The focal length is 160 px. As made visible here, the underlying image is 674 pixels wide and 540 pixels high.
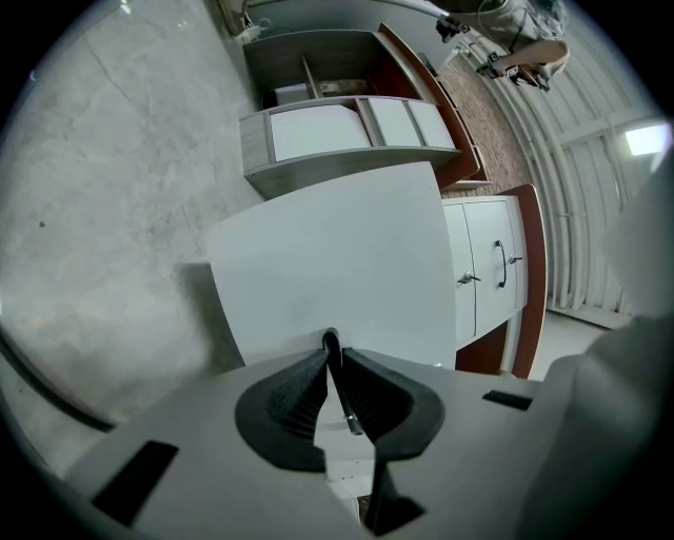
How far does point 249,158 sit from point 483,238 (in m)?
0.610

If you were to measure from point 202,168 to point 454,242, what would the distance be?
462mm

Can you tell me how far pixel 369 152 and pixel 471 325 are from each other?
0.510m

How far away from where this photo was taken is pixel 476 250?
27.3 cm

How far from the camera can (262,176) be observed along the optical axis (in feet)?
1.249

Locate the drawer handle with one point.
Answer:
[342, 389]

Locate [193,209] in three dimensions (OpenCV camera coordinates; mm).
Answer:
(-191, -84, 163)

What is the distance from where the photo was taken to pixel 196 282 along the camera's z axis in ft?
0.508

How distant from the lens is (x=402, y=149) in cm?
37.7

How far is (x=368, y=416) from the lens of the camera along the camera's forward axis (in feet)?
0.252

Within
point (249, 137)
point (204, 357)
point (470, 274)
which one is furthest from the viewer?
point (249, 137)

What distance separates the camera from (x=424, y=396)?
4.8 cm

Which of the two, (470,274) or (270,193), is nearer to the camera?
(470,274)

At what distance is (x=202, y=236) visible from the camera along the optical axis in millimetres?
180

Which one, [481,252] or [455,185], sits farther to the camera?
[455,185]

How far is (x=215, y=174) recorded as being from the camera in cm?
21.8

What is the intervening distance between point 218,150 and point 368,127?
15.60 inches

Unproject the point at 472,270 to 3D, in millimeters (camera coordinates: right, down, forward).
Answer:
(285, -3, 275)
